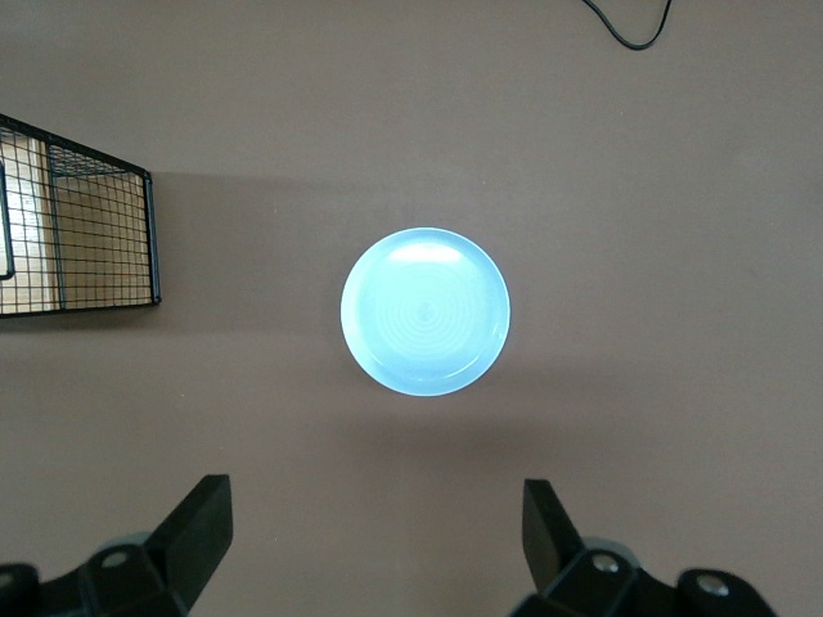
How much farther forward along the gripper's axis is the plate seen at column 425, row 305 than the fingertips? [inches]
Approximately 15.7 inches
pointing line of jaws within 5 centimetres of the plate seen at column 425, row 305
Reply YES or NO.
YES
